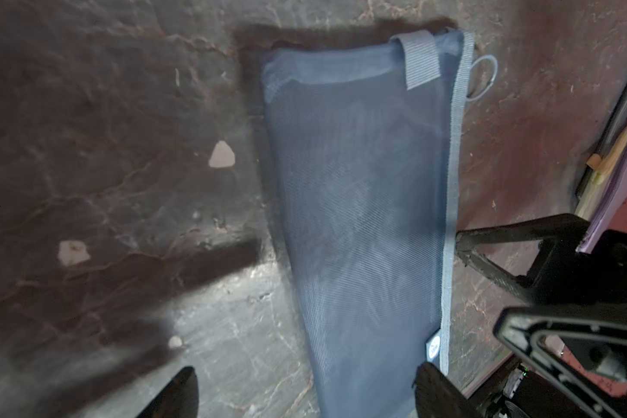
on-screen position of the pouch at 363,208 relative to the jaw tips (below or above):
above
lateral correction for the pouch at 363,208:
right
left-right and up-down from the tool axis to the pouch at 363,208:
2.7 centimeters right and 2.7 centimeters up
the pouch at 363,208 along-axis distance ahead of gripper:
6.4 centimeters
